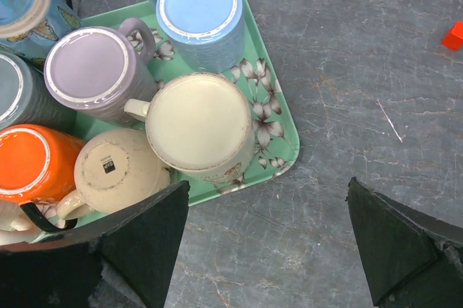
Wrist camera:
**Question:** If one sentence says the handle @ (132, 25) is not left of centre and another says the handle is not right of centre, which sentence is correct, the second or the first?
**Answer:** The second

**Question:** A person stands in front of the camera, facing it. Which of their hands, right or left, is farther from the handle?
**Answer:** Left

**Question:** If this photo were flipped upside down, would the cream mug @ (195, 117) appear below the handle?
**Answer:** No

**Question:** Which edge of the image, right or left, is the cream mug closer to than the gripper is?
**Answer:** Left

